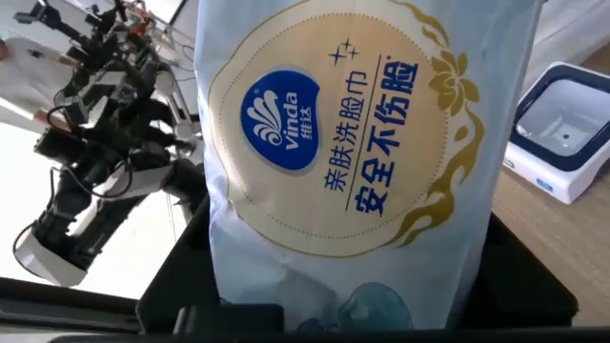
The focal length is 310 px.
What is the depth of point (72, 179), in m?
0.537
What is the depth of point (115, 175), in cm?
55.6
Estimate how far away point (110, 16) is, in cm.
144.6
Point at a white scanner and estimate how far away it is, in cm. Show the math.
Position in the image: (562, 133)
Edge pixels: (547, 192), (581, 67)
Apparent size = √((581 - 547)² + (192 - 67)²) = 130 px
Real size ≈ 13.1 cm
Depth = focal length · real size / apparent size = 310 · 13.1 / 130 = 31.2 cm
